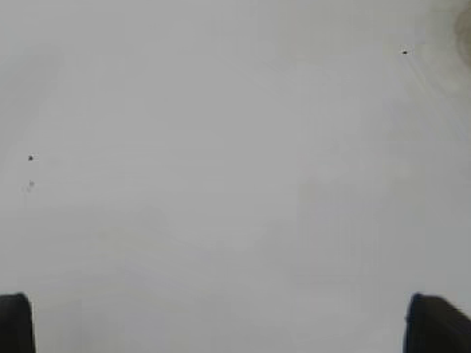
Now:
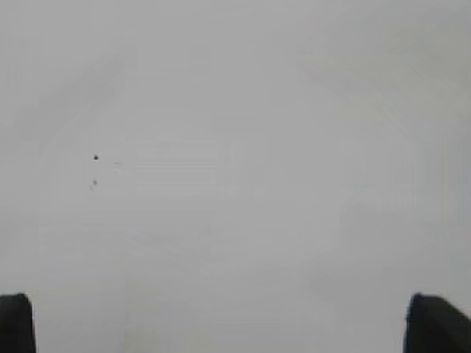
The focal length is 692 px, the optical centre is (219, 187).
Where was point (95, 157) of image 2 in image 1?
[30, 158]
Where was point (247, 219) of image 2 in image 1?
[189, 205]
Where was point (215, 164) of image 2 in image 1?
[152, 153]
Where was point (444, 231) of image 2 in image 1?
[383, 198]
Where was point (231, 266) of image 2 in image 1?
[177, 253]
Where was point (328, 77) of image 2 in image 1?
[257, 56]
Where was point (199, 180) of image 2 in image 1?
[137, 170]
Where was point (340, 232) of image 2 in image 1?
[282, 209]
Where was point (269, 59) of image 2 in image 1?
[197, 43]
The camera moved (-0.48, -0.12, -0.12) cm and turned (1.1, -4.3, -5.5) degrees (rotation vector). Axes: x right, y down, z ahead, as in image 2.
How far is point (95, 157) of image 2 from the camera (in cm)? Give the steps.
In image 1: (30, 158)
Lens distortion: small
With the camera's turn undone = (30, 158) rotated by (-1.1, 4.3, 5.5) degrees = (88, 156)
Parallax in x = 88 - 95 = -7 px, too small to triangulate
Depth ≈ 43.9 cm
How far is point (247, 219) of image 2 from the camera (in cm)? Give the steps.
In image 1: (189, 205)
Lens distortion: small
With the camera's turn undone = (189, 205) rotated by (-1.1, 4.3, 5.5) degrees = (239, 218)
Parallax in x = 239 - 247 = -8 px, too small to triangulate
Depth ≈ 40.8 cm
